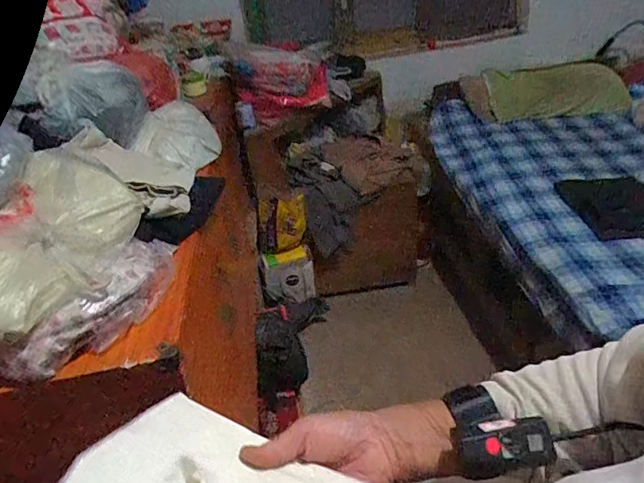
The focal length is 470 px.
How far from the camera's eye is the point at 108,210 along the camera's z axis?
65.8 centimetres

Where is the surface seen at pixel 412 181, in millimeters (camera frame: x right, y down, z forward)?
(358, -236, 1862)

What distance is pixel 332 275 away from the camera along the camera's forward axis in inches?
72.88

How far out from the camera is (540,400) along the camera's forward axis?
38.2cm

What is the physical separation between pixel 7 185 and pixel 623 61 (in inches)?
27.24

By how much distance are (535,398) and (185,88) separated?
1336 mm

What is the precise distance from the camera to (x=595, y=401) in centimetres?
37.2

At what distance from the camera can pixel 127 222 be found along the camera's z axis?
0.67m

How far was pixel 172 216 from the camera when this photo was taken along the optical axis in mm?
802

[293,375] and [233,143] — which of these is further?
[233,143]

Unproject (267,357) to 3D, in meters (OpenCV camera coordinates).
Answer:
(-0.139, 0.296, 1.202)

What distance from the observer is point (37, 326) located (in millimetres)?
548

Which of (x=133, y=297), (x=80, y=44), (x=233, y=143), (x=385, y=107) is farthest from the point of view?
(x=385, y=107)

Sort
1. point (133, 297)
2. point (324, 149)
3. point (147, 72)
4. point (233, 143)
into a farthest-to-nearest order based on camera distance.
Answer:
point (324, 149) → point (233, 143) → point (147, 72) → point (133, 297)

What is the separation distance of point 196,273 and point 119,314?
0.20m

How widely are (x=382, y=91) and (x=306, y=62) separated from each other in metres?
0.62

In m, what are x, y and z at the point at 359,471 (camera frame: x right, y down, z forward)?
(0.030, 0.184, 0.377)

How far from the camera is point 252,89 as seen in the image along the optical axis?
1755mm

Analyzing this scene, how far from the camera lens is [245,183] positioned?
172.8cm

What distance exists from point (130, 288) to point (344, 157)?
1.44 m

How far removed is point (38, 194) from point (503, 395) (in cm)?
62.9

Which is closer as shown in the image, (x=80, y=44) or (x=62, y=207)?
(x=62, y=207)
